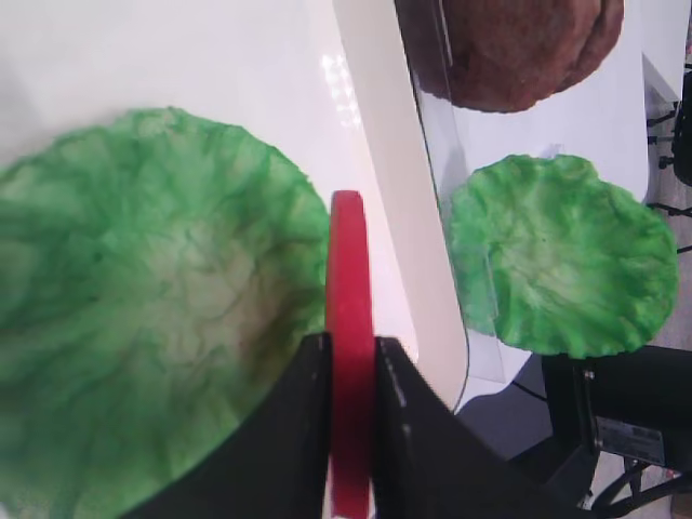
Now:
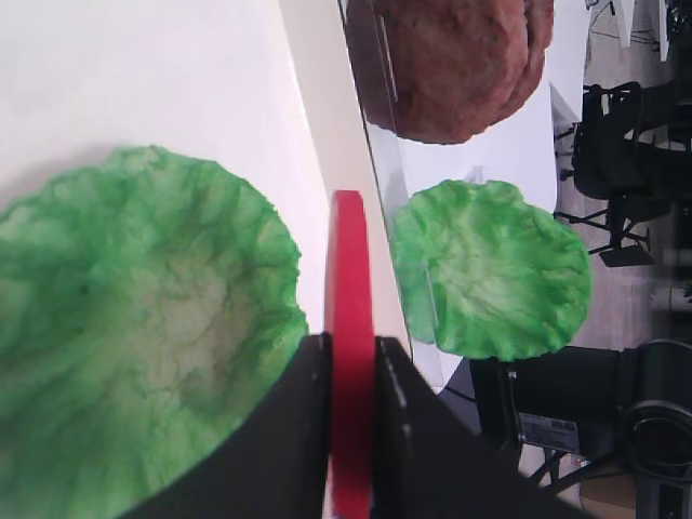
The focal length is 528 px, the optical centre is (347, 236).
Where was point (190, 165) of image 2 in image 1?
[211, 129]
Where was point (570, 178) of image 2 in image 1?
[670, 166]
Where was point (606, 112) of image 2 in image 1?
out of view
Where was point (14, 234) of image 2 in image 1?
[19, 194]
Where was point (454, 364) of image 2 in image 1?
[521, 359]
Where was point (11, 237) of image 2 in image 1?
[16, 198]
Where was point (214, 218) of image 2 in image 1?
[241, 188]
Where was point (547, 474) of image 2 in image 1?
[627, 485]
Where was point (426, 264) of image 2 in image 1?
[487, 248]
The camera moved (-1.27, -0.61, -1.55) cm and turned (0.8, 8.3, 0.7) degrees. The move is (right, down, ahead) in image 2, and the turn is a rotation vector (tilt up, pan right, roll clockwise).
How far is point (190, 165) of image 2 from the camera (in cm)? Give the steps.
In image 1: (211, 129)
Lens distortion: small
With the camera's turn undone = (211, 129) rotated by (-0.8, -8.3, -0.7) degrees = (125, 134)
Parallax in x = 125 - 190 = -65 px
Pixels from centre = 125 - 347 = -222 px
Depth = (focal length * move right - pixels from centre * move ahead) / parallax = (528 * (-1.27) - (-222) * (-1.55)) / (-65) = (-670.56 - 344.1) / (-65) = -1014.66 / (-65) = 15.6 cm
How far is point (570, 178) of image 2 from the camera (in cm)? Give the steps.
In image 1: (670, 166)
Lens distortion: small
With the camera's turn undone = (670, 166) rotated by (-0.8, -8.3, -0.7) degrees = (572, 175)
Parallax in y = 175 - 178 = -3 px, too small to triangulate
Depth by eye ~ 282.8 cm
